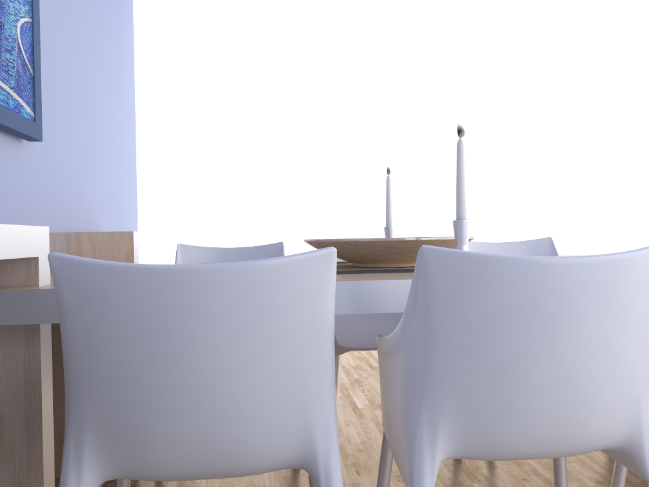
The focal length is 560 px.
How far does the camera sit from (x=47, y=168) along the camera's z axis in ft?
7.85

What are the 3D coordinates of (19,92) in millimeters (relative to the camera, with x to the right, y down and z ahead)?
(-1067, -526, 1965)

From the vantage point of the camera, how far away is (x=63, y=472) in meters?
0.89

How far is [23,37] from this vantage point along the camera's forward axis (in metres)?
2.01

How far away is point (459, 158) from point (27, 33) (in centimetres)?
168

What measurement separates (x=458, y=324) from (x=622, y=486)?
0.78 metres

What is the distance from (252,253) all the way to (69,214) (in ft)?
3.12

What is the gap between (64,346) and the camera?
2.86ft

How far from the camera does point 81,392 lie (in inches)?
34.3

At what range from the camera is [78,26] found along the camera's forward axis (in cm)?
283

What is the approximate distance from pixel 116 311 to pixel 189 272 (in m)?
0.13

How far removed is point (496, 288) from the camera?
0.88m

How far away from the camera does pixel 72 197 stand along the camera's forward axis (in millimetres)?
2694

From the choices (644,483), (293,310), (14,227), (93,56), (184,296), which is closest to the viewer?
(184,296)

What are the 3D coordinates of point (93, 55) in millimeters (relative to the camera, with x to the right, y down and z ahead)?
(-1262, -1027, 3071)

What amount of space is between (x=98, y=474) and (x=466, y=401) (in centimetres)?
61

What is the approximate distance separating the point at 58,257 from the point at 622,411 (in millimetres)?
956

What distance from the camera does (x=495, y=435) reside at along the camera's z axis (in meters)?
0.94

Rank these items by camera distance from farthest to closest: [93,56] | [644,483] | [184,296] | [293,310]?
[93,56] → [644,483] → [293,310] → [184,296]

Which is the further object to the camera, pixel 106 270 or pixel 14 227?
pixel 14 227

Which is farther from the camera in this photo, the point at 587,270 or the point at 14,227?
the point at 14,227

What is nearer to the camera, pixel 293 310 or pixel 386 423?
pixel 293 310

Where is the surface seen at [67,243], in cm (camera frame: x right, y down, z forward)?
(-88, 0, 193)
